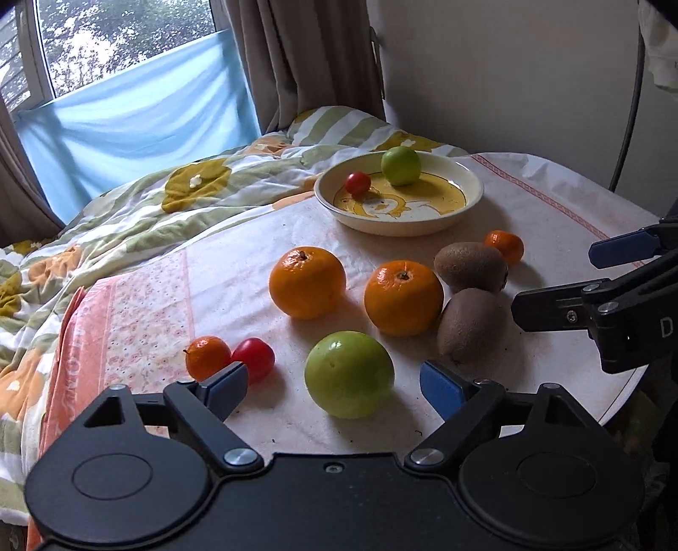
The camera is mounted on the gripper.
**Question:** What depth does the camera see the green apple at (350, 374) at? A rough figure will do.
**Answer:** About 167 mm.

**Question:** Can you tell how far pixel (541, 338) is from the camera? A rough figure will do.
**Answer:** About 208 mm.

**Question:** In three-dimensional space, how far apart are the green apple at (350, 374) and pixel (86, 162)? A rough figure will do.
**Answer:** About 1630 mm.

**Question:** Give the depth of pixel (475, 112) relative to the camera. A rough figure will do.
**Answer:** About 901 mm.

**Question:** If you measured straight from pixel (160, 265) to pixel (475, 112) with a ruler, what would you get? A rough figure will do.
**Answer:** About 1089 mm.

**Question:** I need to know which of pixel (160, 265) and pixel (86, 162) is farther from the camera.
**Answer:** Pixel (86, 162).

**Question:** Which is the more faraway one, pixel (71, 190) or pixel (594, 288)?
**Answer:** Pixel (71, 190).

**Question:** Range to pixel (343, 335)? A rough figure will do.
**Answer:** About 180 mm.

